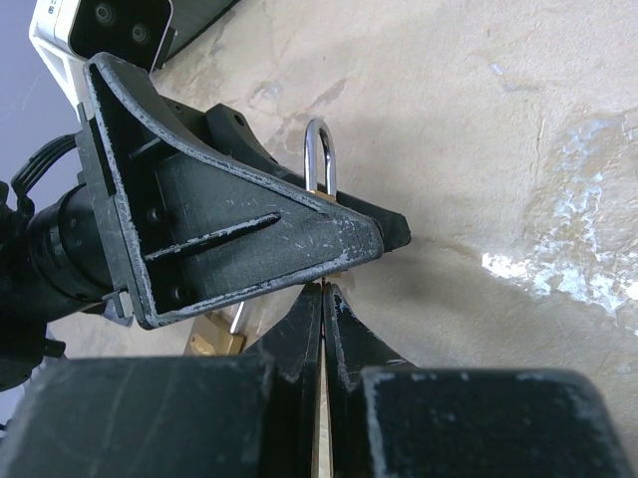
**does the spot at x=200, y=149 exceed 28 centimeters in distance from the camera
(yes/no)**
no

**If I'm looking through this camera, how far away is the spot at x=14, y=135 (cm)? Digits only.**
60.7

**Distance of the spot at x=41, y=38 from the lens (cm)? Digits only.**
16.3

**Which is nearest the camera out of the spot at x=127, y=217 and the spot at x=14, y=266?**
spot at x=127, y=217

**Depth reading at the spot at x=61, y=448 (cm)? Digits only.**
2.9

